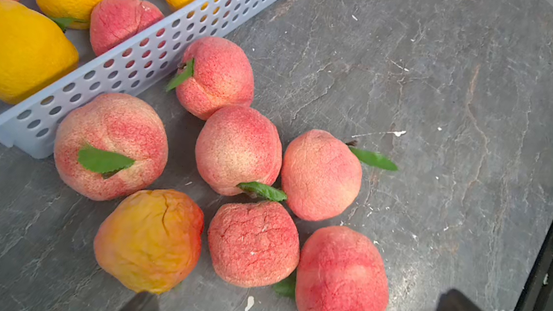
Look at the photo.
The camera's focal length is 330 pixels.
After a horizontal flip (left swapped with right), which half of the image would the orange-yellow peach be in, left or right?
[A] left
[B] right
B
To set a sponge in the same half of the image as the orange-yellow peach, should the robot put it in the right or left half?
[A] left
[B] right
A
